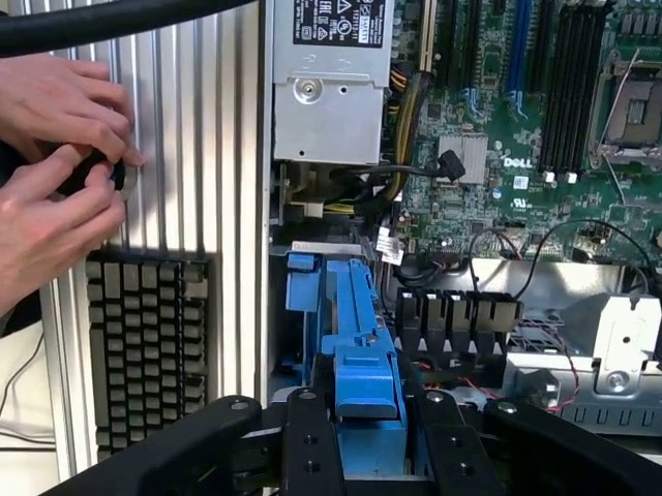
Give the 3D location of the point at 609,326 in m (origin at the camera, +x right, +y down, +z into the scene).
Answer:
(0.226, 0.060, 0.326)

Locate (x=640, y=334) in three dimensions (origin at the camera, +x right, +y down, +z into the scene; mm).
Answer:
(252, 67, 327)

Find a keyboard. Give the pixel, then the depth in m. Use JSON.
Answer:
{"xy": [145, 342], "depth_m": 0.420}

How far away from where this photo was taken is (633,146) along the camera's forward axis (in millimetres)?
373

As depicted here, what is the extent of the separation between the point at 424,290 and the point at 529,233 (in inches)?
5.19

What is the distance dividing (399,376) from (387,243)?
223 mm

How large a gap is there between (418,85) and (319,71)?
0.096m

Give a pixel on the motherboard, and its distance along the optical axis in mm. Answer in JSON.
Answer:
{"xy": [516, 124], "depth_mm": 375}

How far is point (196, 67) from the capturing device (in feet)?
1.289

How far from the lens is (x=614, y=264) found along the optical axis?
398 mm

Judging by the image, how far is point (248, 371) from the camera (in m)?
0.443

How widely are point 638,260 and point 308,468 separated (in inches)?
17.55

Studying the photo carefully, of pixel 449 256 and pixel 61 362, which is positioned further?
pixel 61 362

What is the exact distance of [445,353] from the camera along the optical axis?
0.332m

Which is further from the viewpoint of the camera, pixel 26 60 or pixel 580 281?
pixel 580 281

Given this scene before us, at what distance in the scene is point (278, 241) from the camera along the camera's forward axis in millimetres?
269

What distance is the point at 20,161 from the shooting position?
381 mm

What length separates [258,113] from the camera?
0.393 metres

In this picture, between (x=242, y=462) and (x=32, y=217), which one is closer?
(x=242, y=462)
